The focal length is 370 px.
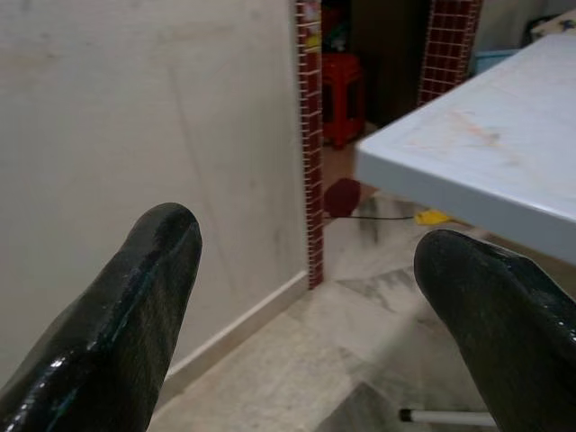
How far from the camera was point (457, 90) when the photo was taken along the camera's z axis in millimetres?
543

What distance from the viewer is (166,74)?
2.183 ft

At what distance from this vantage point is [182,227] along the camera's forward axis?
90mm

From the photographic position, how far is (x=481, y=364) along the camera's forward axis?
79mm

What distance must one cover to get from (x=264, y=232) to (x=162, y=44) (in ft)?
1.60

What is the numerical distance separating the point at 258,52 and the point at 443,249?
31.00 inches

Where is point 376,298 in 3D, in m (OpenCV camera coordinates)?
(0.269, 0.261, 1.134)

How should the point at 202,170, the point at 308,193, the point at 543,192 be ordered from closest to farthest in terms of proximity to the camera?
the point at 543,192
the point at 202,170
the point at 308,193

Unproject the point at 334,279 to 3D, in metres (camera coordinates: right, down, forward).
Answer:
(0.148, 0.214, 1.203)

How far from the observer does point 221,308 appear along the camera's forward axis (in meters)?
0.93

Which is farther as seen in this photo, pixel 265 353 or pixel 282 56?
pixel 265 353

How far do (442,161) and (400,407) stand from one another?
72.4 cm

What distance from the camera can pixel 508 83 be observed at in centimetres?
56.4

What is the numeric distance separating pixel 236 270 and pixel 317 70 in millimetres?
520

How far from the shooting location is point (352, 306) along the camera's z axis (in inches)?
43.79

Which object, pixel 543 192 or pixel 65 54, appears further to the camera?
pixel 65 54

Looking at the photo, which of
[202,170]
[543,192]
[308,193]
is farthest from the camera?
[308,193]

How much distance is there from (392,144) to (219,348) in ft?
2.49

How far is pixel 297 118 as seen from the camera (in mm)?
895

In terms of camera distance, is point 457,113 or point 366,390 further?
point 366,390

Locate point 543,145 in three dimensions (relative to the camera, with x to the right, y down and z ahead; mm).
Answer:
(264, -71, 382)

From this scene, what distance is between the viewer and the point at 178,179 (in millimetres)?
750

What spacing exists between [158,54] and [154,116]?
0.350 feet
